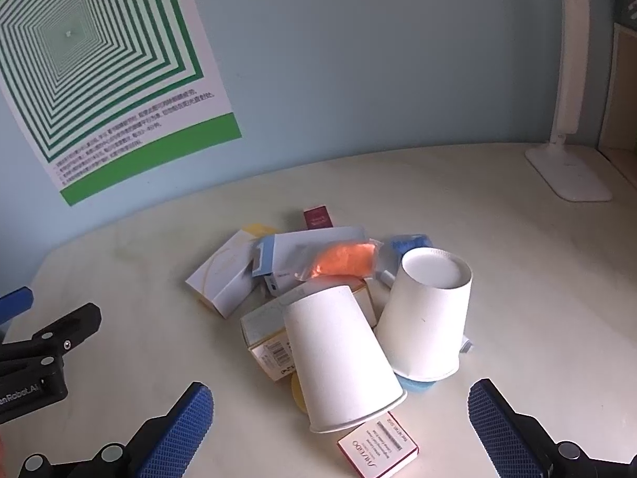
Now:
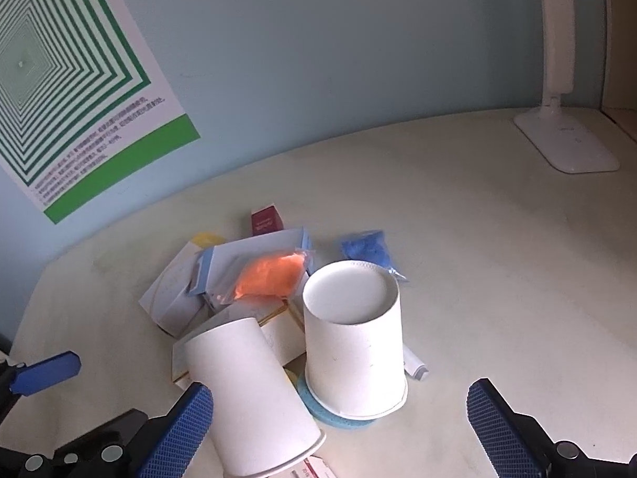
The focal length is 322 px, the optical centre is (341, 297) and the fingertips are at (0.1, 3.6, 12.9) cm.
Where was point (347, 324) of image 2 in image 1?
[444, 288]
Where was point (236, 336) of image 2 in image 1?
[335, 301]
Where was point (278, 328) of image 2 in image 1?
[359, 300]
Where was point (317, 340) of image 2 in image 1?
[412, 305]
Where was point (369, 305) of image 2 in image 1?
[453, 278]
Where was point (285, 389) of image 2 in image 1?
[375, 347]
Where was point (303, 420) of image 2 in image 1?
[389, 376]
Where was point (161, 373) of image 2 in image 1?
[212, 349]
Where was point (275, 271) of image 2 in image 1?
[354, 256]
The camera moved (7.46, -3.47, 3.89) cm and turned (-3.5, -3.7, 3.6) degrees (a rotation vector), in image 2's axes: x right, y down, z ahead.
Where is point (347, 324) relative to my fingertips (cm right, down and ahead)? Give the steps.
In image 1: (444, 288)
Lens distortion: small
Without the rotation = (444, 288) rotated by (3.5, 3.7, -3.6) degrees = (467, 261)
Disparity in x = 467 − 347 = 120 px
Pixels from centre = 467 − 341 = 126 px
Depth = (focal length × move right − pixels from centre × move ahead) / disparity = (322 × 7.46 − 126 × 3.89) / 120 = (2402.12 − 490.14) / 120 = 1911.98 / 120 = 15.9 cm
Right of the camera = (x − centre x) × depth / focal length = (347 − 341) × 15.9 / 322 = 0.3 cm
Down from the camera = (y − centre y) × depth / focal length = (324 − 297) × 15.9 / 322 = 1.3 cm
From the fingertips = (right, down, depth) − fingertips = (0.3, 1.3, 15.9) − (0.1, 3.6, 12.9) = (0.2, -2.3, 3.0) cm
Between the fingers? no
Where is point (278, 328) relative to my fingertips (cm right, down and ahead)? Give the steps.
In image 1: (359, 300)
Lens distortion: small
Without the rotation = (359, 300) rotated by (3.5, 3.7, -3.6) degrees = (380, 278)
Disparity in x = 380 − 278 = 102 px
Pixels from centre = 380 − 341 = 39 px
Depth = (focal length × move right − pixels from centre × move ahead) / disparity = (322 × 7.46 − 39 × 3.89) / 102 = (2402.12 − 151.71) / 102 = 2250.41 / 102 = 22.1 cm
Right of the camera = (x − centre x) × depth / focal length = (278 − 341) × 22.1 / 322 = -4.3 cm
Down from the camera = (y − centre y) × depth / focal length = (328 − 297) × 22.1 / 322 = 2.1 cm
From the fingertips = (right, down, depth) − fingertips = (-4.3, 2.1, 22.1) − (0.1, 3.6, 12.9) = (-4.4, -1.5, 9.2) cm
Between the fingers? no
